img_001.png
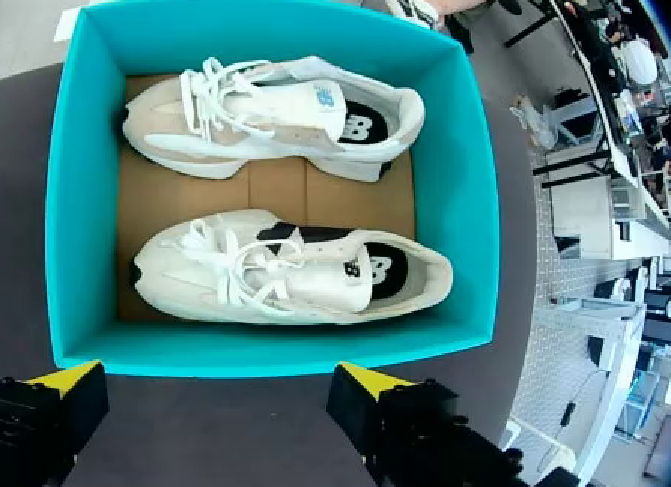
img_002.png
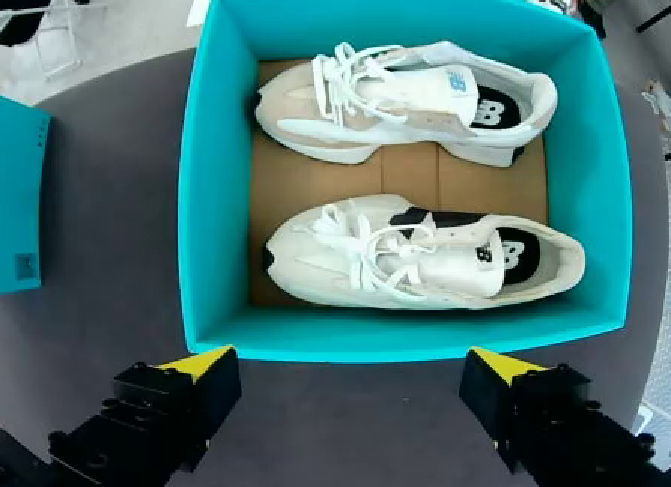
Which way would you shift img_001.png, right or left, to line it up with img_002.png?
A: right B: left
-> A
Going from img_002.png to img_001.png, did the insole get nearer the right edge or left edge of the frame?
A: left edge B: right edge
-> A
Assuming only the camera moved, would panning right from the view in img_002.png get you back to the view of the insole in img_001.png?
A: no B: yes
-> B
